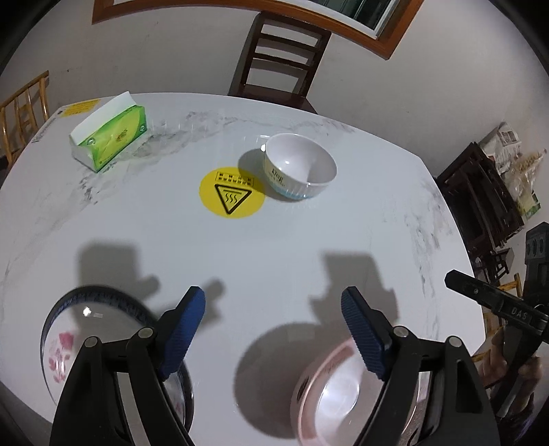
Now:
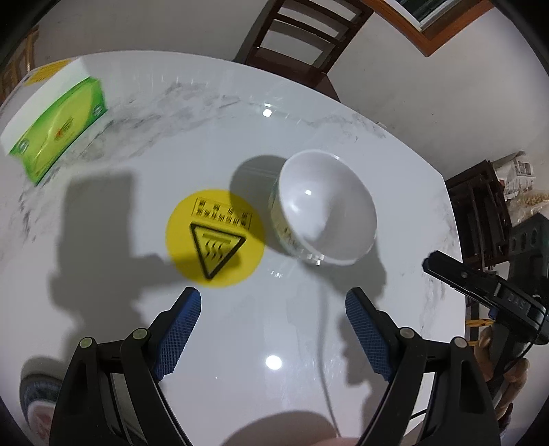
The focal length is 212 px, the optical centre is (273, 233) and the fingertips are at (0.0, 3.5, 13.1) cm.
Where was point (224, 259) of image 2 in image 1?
[238, 202]
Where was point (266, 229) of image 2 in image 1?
[264, 185]
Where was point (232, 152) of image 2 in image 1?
[236, 148]
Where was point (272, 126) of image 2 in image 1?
[262, 132]
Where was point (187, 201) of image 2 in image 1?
[211, 174]
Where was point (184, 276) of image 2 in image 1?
[212, 213]
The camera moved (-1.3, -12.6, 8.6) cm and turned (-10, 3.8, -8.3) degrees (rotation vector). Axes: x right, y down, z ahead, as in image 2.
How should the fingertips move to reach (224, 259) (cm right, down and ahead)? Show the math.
Match in image 1: (238, 202)
Lens distortion: small
Corrected for the turn = (238, 202) rotated by (10, -3.8, 8.3) degrees = (229, 156)
Disparity in y = 156 - 259 = -103 px
Pixels from centre = 156 - 233 = -77 px
Depth = (focal length · move down - pixels from centre · move ahead) / disparity = (212 · (-12.6) - (-77) · 8.6) / (-103) = (-2671.2 - (-662.2)) / (-103) = -2009 / (-103) = 19.5 cm
Right of the camera = (x - centre x) · depth / focal length = (224 - 273) · 19.5 / 212 = -4.5 cm
Down from the camera = (y - centre y) · depth / focal length = (259 - 233) · 19.5 / 212 = 2.4 cm
Offset = (right, down, depth) - fingertips = (-4.5, 2.4, 19.5) - (0.0, 3.5, 13.1) = (-4.5, -1.1, 6.4) cm
Is that point where the fingertips would close? no
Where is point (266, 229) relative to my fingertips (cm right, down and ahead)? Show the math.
Match in image 1: (264, 185)
Lens distortion: small
Corrected for the turn = (264, 185) rotated by (10, -3.8, 8.3) degrees = (259, 142)
Disparity in y = 142 - 229 = -87 px
Pixels from centre = 142 - 233 = -91 px
Depth = (focal length · move down - pixels from centre · move ahead) / disparity = (212 · (-12.6) - (-91) · 8.6) / (-87) = (-2671.2 - (-782.6)) / (-87) = -1888.6 / (-87) = 21.7 cm
Right of the camera = (x - centre x) · depth / focal length = (266 - 273) · 21.7 / 212 = -0.7 cm
Down from the camera = (y - centre y) · depth / focal length = (229 - 233) · 21.7 / 212 = -0.4 cm
Offset = (right, down, depth) - fingertips = (-0.7, -0.4, 21.7) - (0.0, 3.5, 13.1) = (-0.7, -3.9, 8.6) cm
Is that point where the fingertips would close? no
